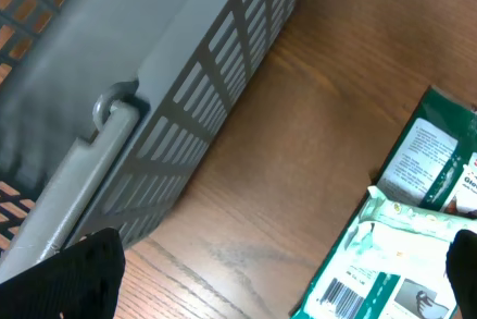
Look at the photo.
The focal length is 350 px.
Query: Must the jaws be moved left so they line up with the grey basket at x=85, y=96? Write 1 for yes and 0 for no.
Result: 1
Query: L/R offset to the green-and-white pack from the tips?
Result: right: 194 mm
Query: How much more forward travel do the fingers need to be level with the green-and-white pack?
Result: 254 mm
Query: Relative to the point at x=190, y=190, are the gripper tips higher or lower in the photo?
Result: lower
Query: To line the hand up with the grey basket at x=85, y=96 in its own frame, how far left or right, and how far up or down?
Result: left: 223 mm; down: 74 mm
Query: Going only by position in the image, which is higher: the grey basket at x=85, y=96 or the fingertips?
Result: the grey basket at x=85, y=96
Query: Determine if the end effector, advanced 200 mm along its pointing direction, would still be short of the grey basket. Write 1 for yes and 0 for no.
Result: 1
